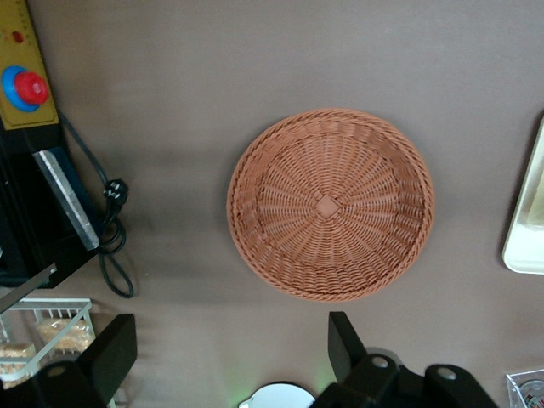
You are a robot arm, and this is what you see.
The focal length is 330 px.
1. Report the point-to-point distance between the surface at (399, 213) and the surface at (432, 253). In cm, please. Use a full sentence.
Measured in 3D, the distance from the surface at (399, 213) to the surface at (432, 253) is 10.4 centimetres.
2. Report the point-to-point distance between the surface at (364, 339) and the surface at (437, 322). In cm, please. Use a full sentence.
Measured in 3D, the distance from the surface at (364, 339) to the surface at (437, 322) is 13.2 centimetres.
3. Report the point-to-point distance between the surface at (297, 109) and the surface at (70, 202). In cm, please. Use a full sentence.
Measured in 3D, the distance from the surface at (297, 109) to the surface at (70, 202) is 34.6 centimetres.
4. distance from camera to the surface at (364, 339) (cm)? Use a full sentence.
By my estimate, the surface at (364, 339) is 60.9 centimetres from the camera.
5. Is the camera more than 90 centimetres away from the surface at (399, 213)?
No.
